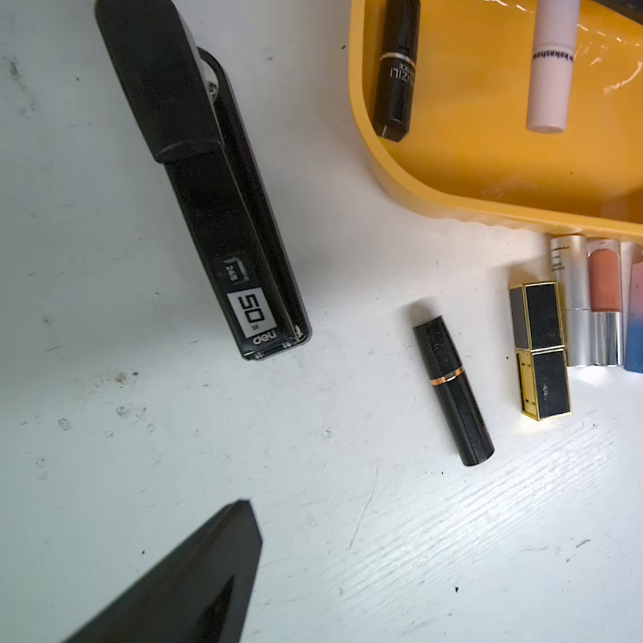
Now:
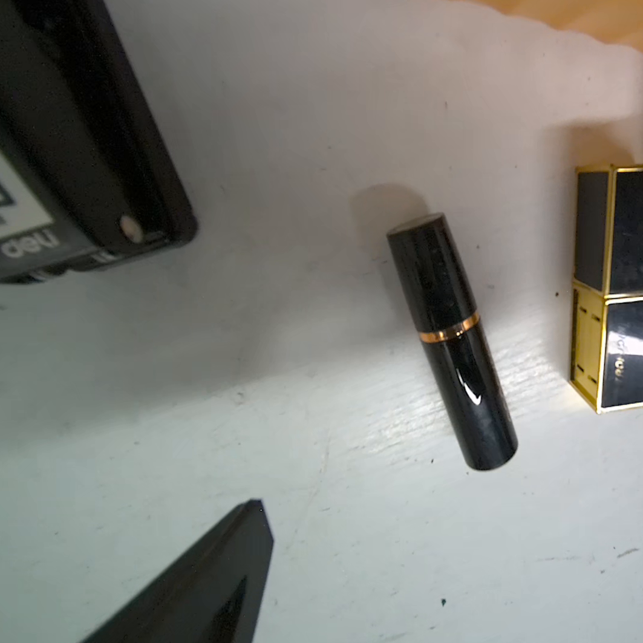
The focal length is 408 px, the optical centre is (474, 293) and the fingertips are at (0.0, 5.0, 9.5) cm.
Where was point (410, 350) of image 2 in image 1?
[425, 397]
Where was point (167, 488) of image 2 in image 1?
[279, 500]
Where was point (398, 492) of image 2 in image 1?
[422, 497]
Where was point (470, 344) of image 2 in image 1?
[460, 383]
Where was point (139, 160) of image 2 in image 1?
[293, 300]
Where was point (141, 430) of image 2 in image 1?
[269, 458]
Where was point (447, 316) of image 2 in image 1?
[447, 368]
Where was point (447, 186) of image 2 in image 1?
[441, 302]
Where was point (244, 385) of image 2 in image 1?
[329, 425]
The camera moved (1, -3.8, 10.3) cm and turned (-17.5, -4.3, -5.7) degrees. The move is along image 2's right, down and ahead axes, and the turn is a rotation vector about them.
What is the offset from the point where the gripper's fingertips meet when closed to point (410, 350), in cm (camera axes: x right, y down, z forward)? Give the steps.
Match in image 1: (425, 397)
Lens distortion: small, but non-square pixels can throw off triangulation
Depth ≈ 13.8 cm
Right of the camera = (x - centre x) × depth / focal length = (410 - 474) × 13.8 / 408 = -2.2 cm
Down from the camera = (y - centre y) × depth / focal length = (350 - 293) × 13.8 / 408 = 1.9 cm
From the fingertips = (right, down, depth) - fingertips = (-2.2, 1.9, 13.8) - (0.0, 5.0, 9.5) = (-2.2, -3.1, 4.3) cm
Between the fingers? no
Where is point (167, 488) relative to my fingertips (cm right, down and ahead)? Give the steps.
Match in image 1: (279, 500)
Lens distortion: small
Without the rotation = (279, 500) rotated by (17.5, 4.3, 5.7) degrees = (319, 341)
Disparity in x = 319 - 167 = 152 px
Pixels from centre = 319 - 474 = -155 px
Depth = (focal length × move right - pixels from centre × move ahead) / disparity = (408 × 1 - (-155) × 10.3) / 152 = (408 - (-1596.5)) / 152 = 2004.5 / 152 = 13.2 cm
Right of the camera ≈ -10.0 cm
Down from the camera ≈ 5.9 cm
From the fingertips = (right, down, depth) - fingertips = (-10.0, 5.9, 13.2) - (0.0, 5.0, 9.5) = (-10.0, 0.9, 3.7) cm
Between the fingers? no
